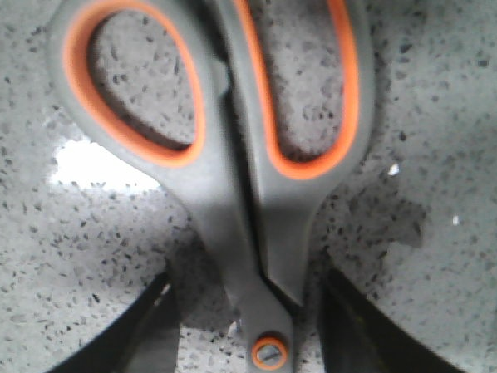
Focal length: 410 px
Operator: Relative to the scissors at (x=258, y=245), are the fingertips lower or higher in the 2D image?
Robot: In the 2D image, the fingertips appear lower than the scissors at (x=258, y=245).
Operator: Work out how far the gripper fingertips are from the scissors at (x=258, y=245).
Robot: 17 millimeters away.
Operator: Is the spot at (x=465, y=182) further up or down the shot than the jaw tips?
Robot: In the shot, the spot at (x=465, y=182) appears further up.
